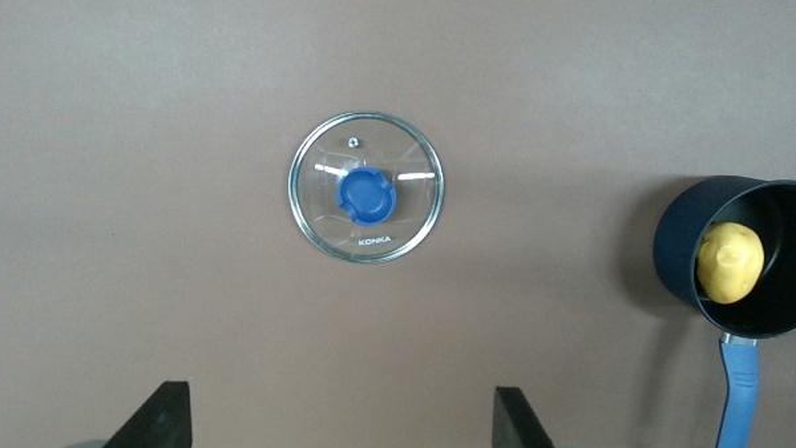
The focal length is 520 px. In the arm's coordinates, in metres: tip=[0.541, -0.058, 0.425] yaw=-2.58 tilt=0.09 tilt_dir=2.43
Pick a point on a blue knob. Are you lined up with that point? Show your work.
Blue knob: pixel (366, 194)
Spot straight below the gripper: (355, 221)
Gap right in the image ~ 0.011 m
Gap up in the image ~ 0.027 m
Image right, in the arm's axes = (cos(yaw), sin(yaw)) = (cos(-2.58), sin(-2.58)) = (-0.846, -0.533)
Image up, in the arm's axes = (-sin(yaw), cos(yaw)) = (0.533, -0.846)
Move = gap right * image right + gap up * image up = 0.011 * (-0.846, -0.533) + 0.027 * (0.533, -0.846) = (0.005, -0.029) m
New position = tip + move = (0.541, -0.058) + (0.005, -0.029) = (0.546, -0.087) m
Distance to move = sqrt(0.005**2 + (-0.029)**2) = 0.029 m
Lined up (within 0.02 m)? 0.029 >= 0.02, so no
